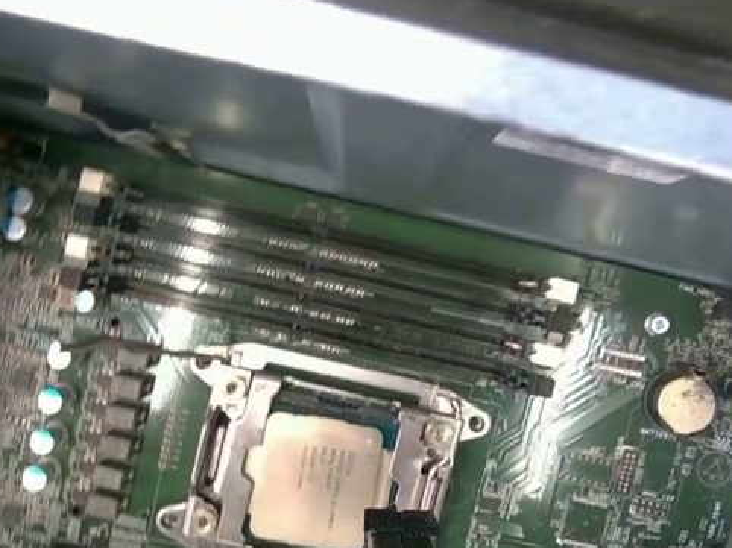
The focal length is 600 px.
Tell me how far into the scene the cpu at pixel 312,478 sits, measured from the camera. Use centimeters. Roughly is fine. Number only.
20
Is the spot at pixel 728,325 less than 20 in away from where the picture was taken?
yes
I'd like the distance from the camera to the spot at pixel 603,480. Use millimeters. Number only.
206
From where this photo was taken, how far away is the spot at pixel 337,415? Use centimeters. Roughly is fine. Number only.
20
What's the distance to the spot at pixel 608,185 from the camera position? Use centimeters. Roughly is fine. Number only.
11
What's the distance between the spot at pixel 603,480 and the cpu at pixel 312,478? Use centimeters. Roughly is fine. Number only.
10
